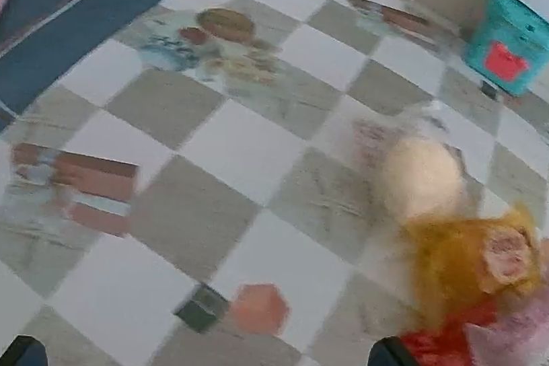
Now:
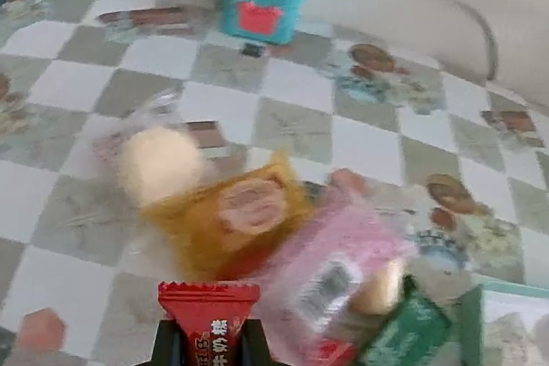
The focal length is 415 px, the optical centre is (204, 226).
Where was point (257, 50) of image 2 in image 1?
[493, 92]
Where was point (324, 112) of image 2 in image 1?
[543, 178]
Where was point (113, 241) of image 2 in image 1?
[356, 236]
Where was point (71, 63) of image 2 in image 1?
[322, 34]
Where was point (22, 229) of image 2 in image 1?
[259, 189]
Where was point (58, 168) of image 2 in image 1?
[307, 137]
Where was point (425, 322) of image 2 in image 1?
out of view
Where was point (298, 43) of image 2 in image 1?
[525, 99]
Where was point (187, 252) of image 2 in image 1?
[436, 277]
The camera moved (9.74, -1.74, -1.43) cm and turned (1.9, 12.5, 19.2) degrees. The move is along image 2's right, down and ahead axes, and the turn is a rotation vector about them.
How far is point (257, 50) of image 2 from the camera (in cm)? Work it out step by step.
In image 1: (493, 92)
Lens distortion: too large to triangulate
Depth by eye ≈ 37.9 cm
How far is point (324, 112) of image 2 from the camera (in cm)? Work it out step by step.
In image 1: (543, 178)
Lens distortion: too large to triangulate
Depth by eye ≈ 34.4 cm
